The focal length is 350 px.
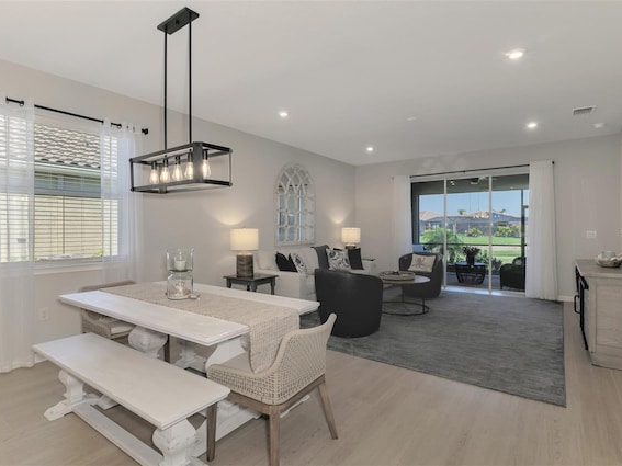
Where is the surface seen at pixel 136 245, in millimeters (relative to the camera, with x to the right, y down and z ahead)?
(-1880, 129, 3776)

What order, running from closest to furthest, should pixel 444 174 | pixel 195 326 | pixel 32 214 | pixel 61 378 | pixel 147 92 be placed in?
pixel 195 326 → pixel 61 378 → pixel 32 214 → pixel 147 92 → pixel 444 174

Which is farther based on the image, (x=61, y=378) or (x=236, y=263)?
(x=236, y=263)

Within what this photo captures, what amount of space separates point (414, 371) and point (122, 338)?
2.51 m

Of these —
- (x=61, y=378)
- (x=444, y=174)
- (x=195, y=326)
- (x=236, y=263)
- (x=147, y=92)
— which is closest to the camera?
(x=195, y=326)

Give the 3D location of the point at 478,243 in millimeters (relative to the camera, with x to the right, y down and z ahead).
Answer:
(3212, 209, 6773)

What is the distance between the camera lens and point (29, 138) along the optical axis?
308 cm

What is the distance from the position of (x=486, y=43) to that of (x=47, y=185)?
13.1 ft

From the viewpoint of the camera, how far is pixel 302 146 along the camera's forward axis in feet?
20.0

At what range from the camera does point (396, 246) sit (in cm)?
729

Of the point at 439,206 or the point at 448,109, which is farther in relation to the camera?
the point at 439,206

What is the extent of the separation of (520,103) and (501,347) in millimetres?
2700

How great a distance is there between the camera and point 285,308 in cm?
223

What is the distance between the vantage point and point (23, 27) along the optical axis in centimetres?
251

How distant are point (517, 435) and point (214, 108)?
4.12 meters

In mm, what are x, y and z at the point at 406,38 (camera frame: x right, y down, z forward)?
(713, -1454, 2643)

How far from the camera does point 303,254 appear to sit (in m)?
5.71

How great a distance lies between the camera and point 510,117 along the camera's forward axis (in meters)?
4.53

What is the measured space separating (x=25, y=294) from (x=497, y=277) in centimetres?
703

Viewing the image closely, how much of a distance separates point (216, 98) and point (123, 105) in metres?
1.00

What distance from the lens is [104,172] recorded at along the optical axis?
3.57m

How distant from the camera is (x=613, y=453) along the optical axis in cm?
198
